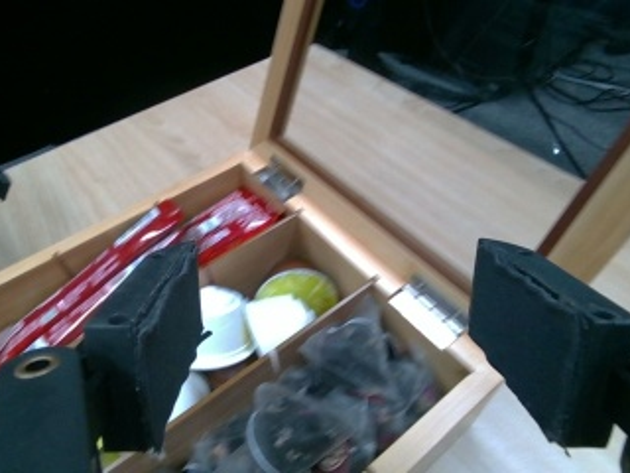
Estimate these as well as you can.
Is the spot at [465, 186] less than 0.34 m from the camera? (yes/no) Yes
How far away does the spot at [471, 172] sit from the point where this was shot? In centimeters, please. About 24.9 cm from the camera.
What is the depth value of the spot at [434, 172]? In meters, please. I'd say 0.253 m.
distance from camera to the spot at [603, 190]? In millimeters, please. Maybe 166 mm.
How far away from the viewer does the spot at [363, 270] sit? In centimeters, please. The camera is 24.3 cm from the spot at [363, 270].
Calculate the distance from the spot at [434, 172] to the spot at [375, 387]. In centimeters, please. Straight line: 12.5 cm.
